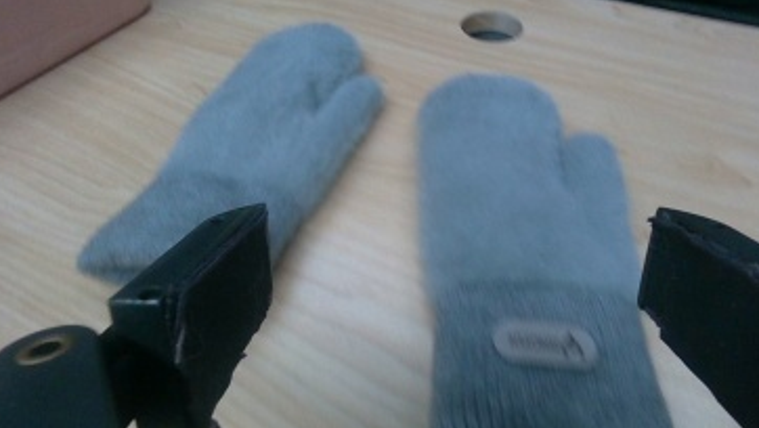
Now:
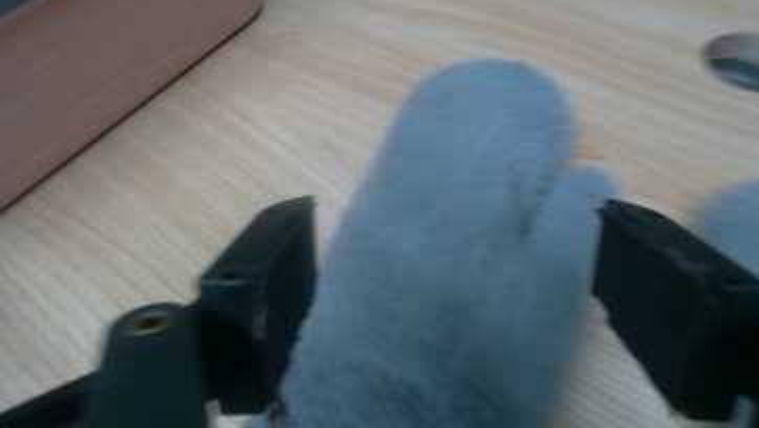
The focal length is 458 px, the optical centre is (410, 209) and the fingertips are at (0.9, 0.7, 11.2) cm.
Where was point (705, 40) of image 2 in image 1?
[464, 16]
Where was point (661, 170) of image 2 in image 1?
[421, 85]
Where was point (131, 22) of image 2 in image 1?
[38, 1]
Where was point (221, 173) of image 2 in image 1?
[114, 106]
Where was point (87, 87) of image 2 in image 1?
[1, 47]
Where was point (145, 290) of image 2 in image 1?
[54, 175]
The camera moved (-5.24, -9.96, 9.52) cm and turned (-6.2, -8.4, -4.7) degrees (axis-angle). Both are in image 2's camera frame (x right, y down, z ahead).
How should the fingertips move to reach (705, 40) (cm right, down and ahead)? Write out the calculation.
Same point in image 1: (464, 16)
Lens distortion: small
Without the rotation = (464, 16) rotated by (6.2, 8.4, 4.7) degrees = (558, -44)
Parallax in x = 558 - 705 = -147 px
Pixels from centre = 558 - 410 = 148 px
Depth = (focal length · move right - pixels from centre · move ahead) / parallax = (458 · (-5.24) - 148 · 9.52) / (-147) = (-2399.92 - 1408.96) / (-147) = -3808.88 / (-147) = 25.9 cm
Right of the camera ≈ 16.9 cm
Down from the camera ≈ -9.6 cm
From the fingertips = (right, down, depth) - fingertips = (16.9, -9.6, 25.9) - (0.9, 0.7, 11.2) = (16.0, -10.3, 14.7) cm
Between the fingers? no
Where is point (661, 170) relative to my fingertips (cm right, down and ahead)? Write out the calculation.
Same point in image 1: (421, 85)
Lens distortion: small
Without the rotation = (421, 85) rotated by (6.2, 8.4, 4.7) degrees = (503, 32)
Parallax in x = 503 - 661 = -158 px
Pixels from centre = 503 - 410 = 93 px
Depth = (focal length · move right - pixels from centre · move ahead) / parallax = (458 · (-5.24) - 93 · 9.52) / (-158) = (-2399.92 - 885.36) / (-158) = -3285.28 / (-158) = 20.8 cm
Right of the camera = (x - centre x) · depth / focal length = (661 - 410) · 20.8 / 458 = 11.4 cm
Down from the camera = (y - centre y) · depth / focal length = (170 - 209) · 20.8 / 458 = -1.8 cm
From the fingertips = (right, down, depth) - fingertips = (11.4, -1.8, 20.8) - (0.9, 0.7, 11.2) = (10.5, -2.5, 9.6) cm
Between the fingers? no
